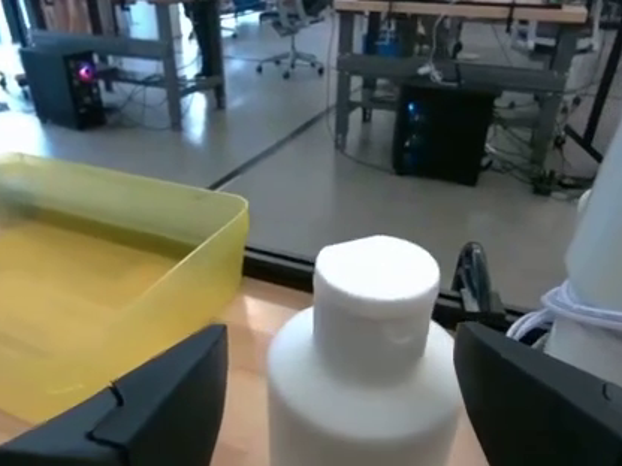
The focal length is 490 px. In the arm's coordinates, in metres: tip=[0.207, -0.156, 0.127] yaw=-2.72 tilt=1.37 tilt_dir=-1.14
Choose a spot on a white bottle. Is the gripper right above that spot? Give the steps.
White bottle: at (373, 374)
Where the gripper would land: (353, 347)
Error right in the picture: about 0.003 m
Error up in the picture: about -0.007 m
Picture right, in the arm's axes = (cos(yaw), sin(yaw)) = (cos(-2.72), sin(-2.72)) = (-0.912, -0.409)
Picture up, in the arm's axes = (-sin(yaw), cos(yaw)) = (0.409, -0.912)
Move = error right * picture right + error up * picture up = 0.003 * (-0.912, -0.409) + (-0.007) * (0.409, -0.912) = (-0.006, 0.005) m
New position = tip + move = (0.207, -0.156) + (-0.006, 0.005) = (0.201, -0.151) m
Length of the move = sqrt((-0.006)^2 + 0.005^2) = 0.008 m
Lined up (within 0.02 m)? 0.008 < 0.02, so yes
